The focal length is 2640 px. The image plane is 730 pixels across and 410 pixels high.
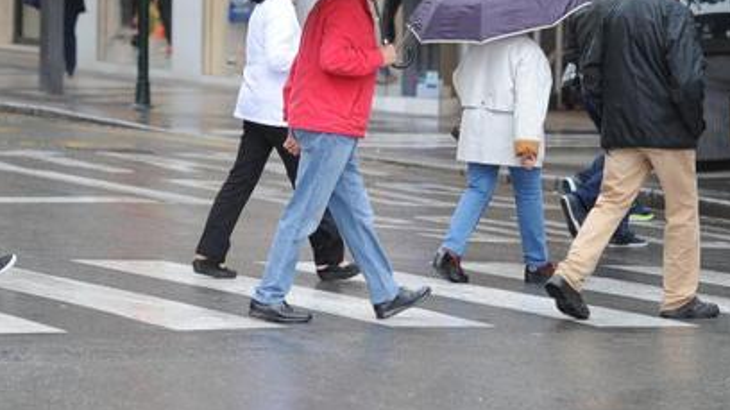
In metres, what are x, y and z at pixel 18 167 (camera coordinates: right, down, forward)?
(-2.74, -0.30, 20.91)

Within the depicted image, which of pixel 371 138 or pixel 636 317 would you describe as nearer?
pixel 636 317

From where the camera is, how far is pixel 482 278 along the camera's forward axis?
14.7 meters

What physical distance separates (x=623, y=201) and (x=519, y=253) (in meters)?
3.09

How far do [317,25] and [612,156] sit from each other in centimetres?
174

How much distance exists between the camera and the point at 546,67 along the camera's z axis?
47.2 ft

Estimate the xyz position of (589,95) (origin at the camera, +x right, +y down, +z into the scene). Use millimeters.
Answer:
(1231, -598, 14433)

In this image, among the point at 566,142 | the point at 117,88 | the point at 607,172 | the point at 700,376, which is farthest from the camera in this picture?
the point at 117,88

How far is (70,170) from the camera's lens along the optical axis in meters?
20.9

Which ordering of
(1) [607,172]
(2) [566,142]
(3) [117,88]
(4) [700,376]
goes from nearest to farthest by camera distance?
(4) [700,376], (1) [607,172], (2) [566,142], (3) [117,88]

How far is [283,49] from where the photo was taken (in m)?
14.1

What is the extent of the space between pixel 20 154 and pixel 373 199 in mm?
3946

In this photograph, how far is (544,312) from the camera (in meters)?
13.2

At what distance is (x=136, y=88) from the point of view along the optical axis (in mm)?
28367

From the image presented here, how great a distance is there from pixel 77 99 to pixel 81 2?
137 inches

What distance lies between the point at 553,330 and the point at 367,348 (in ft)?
3.89

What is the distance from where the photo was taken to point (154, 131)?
83.9ft

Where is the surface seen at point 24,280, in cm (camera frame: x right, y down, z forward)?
(-177, 39, 1377)

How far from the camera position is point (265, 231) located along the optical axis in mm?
16817

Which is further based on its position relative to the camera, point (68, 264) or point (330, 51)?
point (68, 264)

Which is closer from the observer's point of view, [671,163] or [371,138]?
[671,163]

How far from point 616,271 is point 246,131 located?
2484 millimetres

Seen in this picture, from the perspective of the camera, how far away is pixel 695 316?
515 inches
